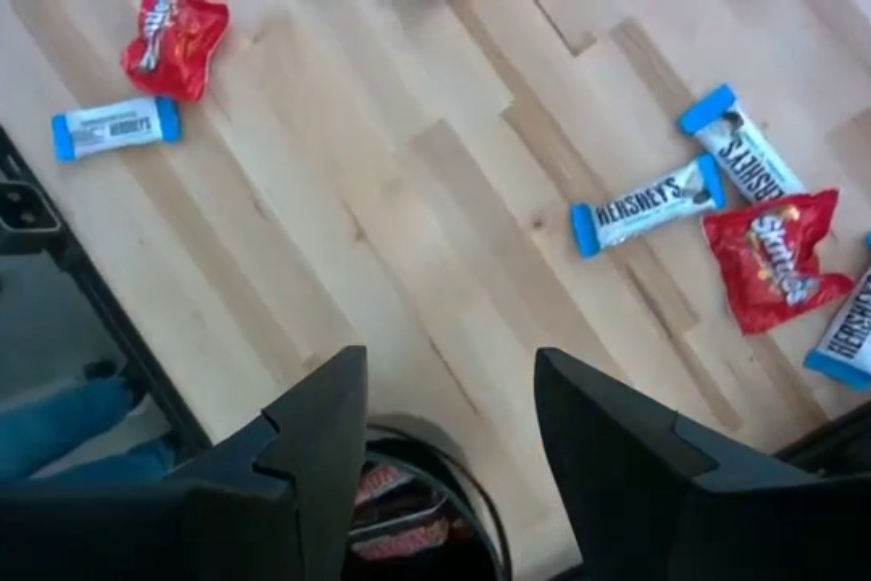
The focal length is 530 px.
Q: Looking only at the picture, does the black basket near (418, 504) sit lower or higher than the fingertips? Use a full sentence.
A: The black basket near (418, 504) is lower in the picture.
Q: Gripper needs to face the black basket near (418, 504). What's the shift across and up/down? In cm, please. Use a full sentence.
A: For a straight-on approach to the black basket near (418, 504), shift the end effector 0.9 cm to the left and 19.0 cm down.
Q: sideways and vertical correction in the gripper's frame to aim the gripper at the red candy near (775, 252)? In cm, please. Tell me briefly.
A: Move 20.0 cm to the right and 3.3 cm down.
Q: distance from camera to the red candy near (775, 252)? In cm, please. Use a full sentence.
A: The red candy near (775, 252) has a depth from the camera of 30.4 cm.
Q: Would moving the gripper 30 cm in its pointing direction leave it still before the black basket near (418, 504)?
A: no
